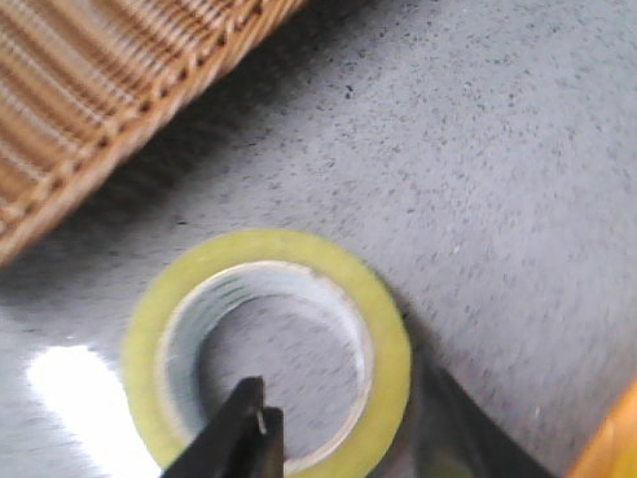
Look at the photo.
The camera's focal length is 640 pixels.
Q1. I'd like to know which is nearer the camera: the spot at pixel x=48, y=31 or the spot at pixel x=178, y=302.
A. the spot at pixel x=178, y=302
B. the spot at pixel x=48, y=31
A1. A

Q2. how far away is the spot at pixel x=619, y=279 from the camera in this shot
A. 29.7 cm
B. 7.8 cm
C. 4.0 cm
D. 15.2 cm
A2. A

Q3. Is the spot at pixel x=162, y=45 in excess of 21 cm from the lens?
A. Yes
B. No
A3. A

